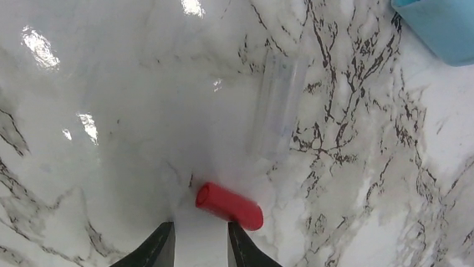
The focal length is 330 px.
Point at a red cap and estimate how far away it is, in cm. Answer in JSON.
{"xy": [230, 206], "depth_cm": 14.3}
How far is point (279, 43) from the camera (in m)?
0.115
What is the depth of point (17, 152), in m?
0.119
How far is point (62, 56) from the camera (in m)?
0.104
